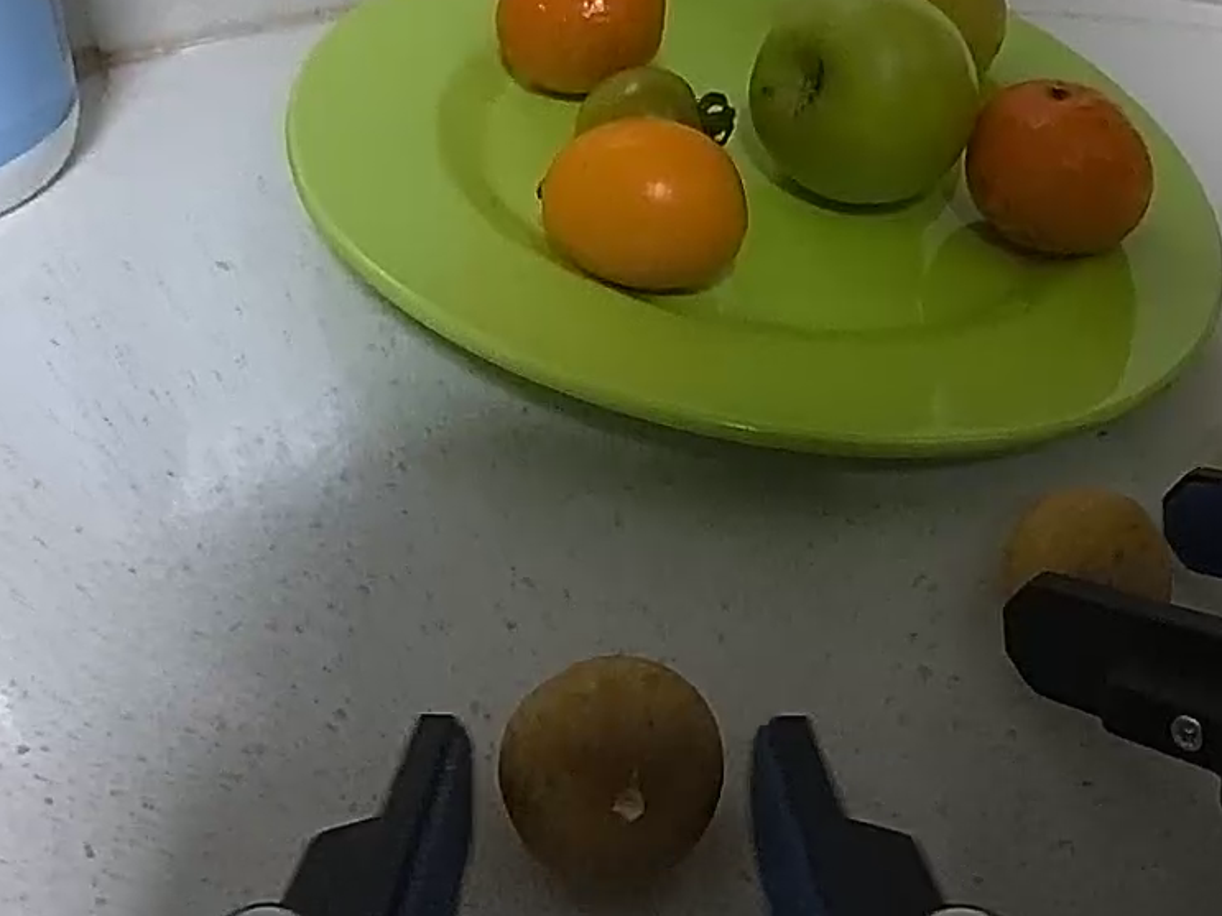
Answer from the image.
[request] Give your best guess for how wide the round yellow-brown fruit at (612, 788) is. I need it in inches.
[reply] 1.1in
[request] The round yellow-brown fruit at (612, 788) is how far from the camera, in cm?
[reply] 11.1cm
